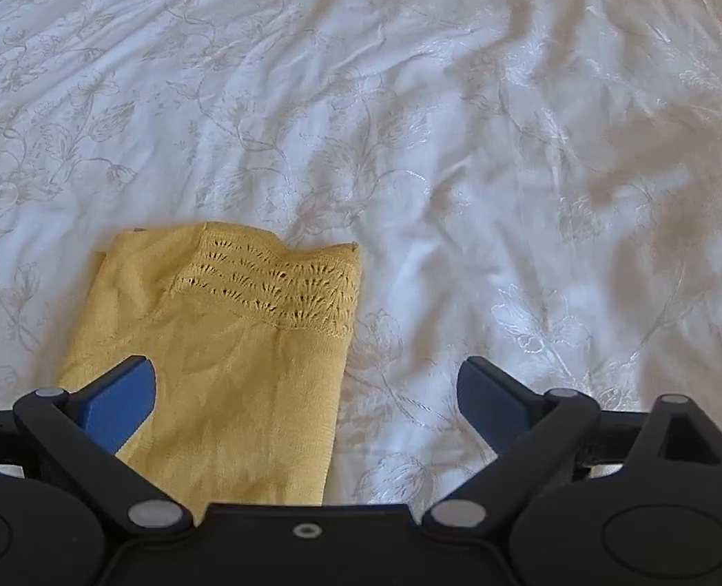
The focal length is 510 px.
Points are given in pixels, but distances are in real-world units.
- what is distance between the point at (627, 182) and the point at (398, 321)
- 24.8 cm
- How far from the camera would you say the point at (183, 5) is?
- 61.2 cm
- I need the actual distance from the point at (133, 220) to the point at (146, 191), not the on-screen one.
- 3.5 cm
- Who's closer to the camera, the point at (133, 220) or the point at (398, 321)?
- the point at (398, 321)
